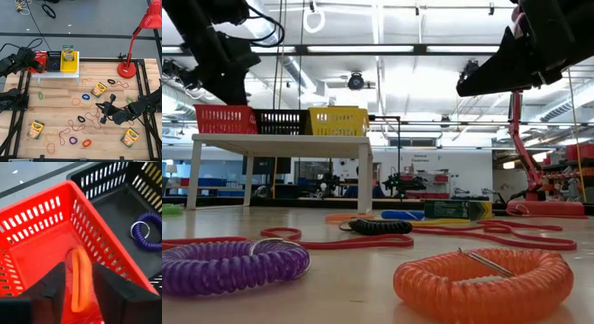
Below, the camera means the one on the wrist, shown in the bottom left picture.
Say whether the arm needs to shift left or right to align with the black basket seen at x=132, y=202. right
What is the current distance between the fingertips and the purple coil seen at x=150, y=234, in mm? 135 mm
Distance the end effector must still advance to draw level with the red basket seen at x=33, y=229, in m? 0.085 m
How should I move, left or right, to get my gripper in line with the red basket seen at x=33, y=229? left
